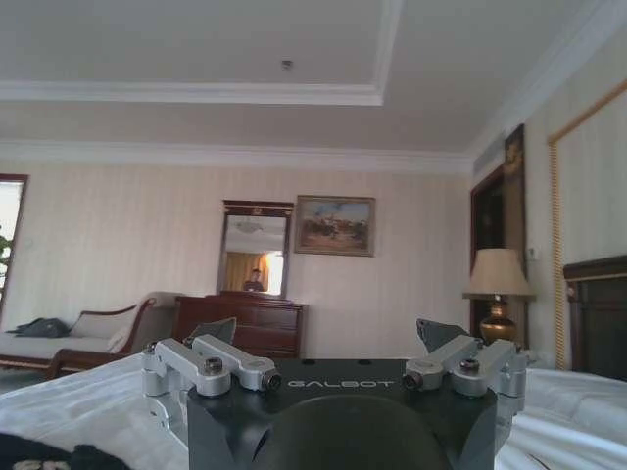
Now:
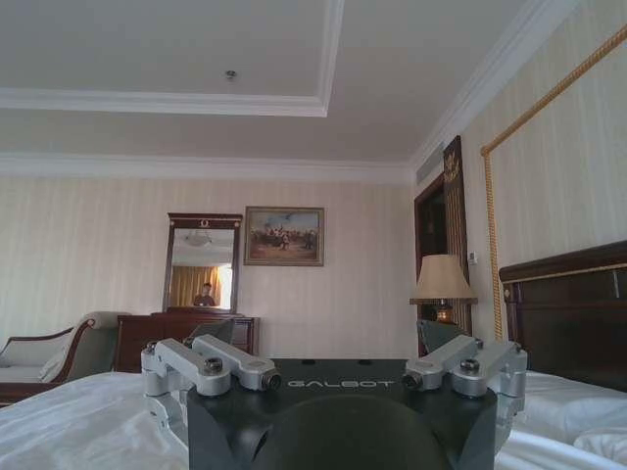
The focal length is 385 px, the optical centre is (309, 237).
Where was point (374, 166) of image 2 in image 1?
[429, 156]
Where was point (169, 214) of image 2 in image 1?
[224, 202]
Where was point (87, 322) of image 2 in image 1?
[148, 301]
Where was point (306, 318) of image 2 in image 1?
[353, 308]
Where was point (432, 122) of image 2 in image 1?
[493, 110]
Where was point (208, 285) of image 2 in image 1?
[257, 271]
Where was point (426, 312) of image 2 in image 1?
[479, 308]
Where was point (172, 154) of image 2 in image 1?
[228, 143]
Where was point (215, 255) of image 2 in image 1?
[266, 242]
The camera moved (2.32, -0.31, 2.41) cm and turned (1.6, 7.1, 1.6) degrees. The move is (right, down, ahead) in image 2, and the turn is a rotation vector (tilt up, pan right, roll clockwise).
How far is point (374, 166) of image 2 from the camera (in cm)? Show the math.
In image 1: (429, 156)
Lens distortion: small
Without the rotation = (429, 156) rotated by (-1.6, -7.1, -1.6) degrees = (376, 167)
Disparity in x = 376 − 374 = 2 px, too small to triangulate
Depth by eye ≈ 404.7 cm
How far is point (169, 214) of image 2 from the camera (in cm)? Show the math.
In image 1: (224, 202)
Lens distortion: small
Without the rotation = (224, 202) rotated by (-1.6, -7.1, -1.6) degrees = (172, 215)
Disparity in x = 172 − 169 = 3 px, too small to triangulate
Depth by eye ≈ 377.2 cm
